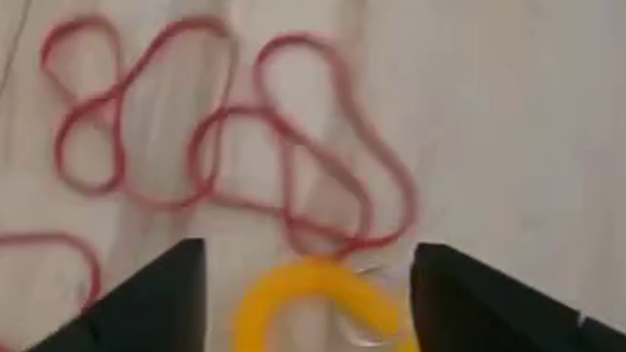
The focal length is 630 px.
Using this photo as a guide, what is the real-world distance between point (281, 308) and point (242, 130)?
0.06 metres

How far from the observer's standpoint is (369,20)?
208mm

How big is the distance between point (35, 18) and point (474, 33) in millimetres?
145

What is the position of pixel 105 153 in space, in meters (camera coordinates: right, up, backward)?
(-0.065, 0.007, -0.189)

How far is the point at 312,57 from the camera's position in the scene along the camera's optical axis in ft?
0.66

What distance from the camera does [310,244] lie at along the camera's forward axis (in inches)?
7.30

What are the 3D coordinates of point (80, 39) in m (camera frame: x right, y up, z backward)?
(-0.077, 0.045, -0.199)

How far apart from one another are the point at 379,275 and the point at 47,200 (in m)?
0.10

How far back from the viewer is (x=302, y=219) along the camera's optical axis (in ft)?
0.61

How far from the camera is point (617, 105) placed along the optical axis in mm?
204

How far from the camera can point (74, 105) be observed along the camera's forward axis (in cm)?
19.3

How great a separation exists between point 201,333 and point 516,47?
0.15 m

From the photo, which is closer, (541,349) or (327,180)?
(541,349)

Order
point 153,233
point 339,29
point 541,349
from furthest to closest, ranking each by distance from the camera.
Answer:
point 339,29, point 153,233, point 541,349

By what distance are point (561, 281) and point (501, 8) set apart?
0.09 meters

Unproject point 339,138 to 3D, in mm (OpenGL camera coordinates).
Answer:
(7, 12, -195)

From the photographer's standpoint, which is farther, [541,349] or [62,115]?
[62,115]

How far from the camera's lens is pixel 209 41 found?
20.2cm

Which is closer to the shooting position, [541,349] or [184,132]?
[541,349]

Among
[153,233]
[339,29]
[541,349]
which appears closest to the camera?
[541,349]

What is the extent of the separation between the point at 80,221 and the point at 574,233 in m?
0.15

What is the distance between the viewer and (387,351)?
179 mm

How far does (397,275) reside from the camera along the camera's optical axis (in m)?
0.18
